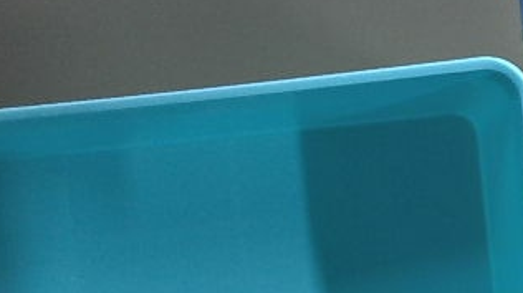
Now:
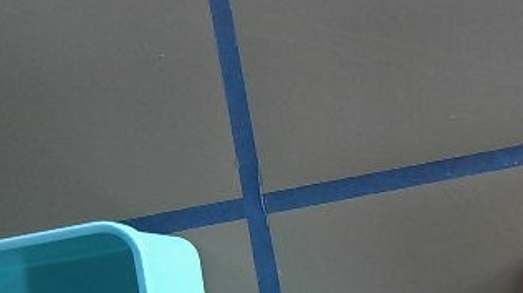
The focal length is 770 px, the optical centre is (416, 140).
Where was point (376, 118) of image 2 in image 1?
out of view
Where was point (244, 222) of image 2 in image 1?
out of view
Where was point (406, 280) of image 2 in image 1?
out of view
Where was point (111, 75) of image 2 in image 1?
out of view
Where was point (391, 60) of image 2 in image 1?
out of view
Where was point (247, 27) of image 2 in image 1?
out of view
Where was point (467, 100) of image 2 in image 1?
out of view
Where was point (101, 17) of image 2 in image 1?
out of view
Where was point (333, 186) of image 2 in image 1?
out of view
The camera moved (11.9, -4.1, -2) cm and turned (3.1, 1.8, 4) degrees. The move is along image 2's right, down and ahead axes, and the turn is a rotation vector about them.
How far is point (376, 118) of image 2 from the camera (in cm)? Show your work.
Match in image 1: out of view, so can't triangulate
Depth: about 36.9 cm
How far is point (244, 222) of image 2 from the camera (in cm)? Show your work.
Match in image 1: out of view, so can't triangulate
Depth: about 36.3 cm
